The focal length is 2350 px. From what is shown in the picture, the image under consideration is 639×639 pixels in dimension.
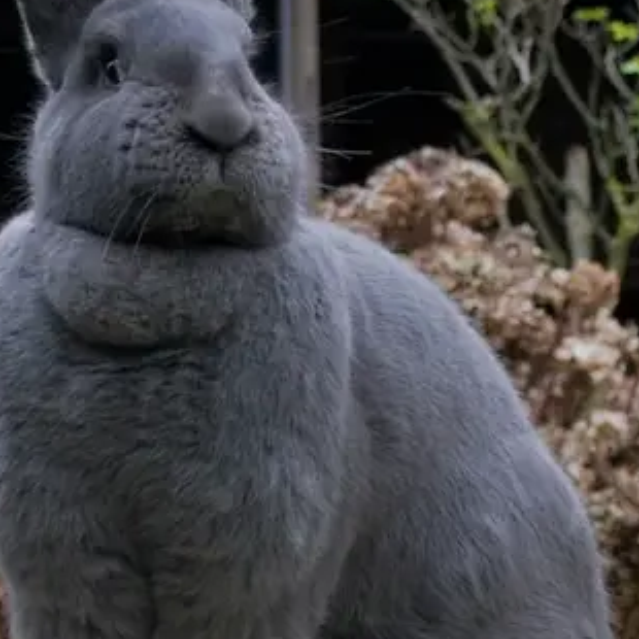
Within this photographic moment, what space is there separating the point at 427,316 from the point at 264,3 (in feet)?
15.7

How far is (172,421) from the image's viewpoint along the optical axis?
179cm

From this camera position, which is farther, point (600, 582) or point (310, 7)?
point (310, 7)

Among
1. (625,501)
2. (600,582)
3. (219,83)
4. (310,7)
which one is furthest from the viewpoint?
(310,7)

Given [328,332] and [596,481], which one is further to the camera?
[596,481]

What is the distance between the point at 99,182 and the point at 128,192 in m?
0.03

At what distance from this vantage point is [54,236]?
5.91 feet

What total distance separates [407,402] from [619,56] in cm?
584

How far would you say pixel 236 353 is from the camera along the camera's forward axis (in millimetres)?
1800

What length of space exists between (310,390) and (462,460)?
226 mm

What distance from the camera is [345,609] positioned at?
1981 mm

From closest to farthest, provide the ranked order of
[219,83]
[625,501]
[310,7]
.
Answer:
1. [219,83]
2. [625,501]
3. [310,7]

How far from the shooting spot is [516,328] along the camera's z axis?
345 cm

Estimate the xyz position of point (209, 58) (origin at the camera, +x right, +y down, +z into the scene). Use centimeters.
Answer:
(-8, -19, 175)

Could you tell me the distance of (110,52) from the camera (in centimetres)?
181

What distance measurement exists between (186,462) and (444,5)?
5992mm

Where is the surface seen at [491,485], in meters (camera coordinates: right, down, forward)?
(0.15, 0.14, 2.03)

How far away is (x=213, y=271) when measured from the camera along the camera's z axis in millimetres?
1775

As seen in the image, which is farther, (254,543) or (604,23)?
(604,23)

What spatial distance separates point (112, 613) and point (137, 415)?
0.18 metres

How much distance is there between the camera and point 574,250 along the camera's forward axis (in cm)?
701

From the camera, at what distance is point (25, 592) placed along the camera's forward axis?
1.86m

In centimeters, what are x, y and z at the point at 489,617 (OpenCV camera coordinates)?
(14, 25, 201)
